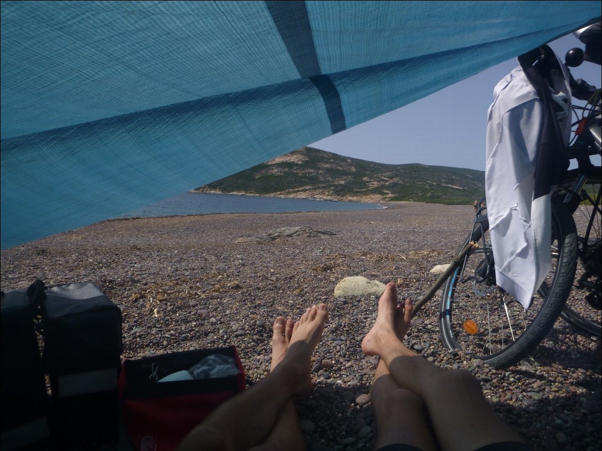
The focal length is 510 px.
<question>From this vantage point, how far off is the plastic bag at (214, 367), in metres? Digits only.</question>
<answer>1.37</answer>
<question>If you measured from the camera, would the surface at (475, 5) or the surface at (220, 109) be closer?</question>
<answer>surface at (475, 5)</answer>
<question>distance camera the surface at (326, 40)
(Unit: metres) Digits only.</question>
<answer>1.16</answer>
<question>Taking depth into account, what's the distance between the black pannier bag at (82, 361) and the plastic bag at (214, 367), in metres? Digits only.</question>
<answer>0.33</answer>
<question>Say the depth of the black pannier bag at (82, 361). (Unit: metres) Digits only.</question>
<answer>1.24</answer>
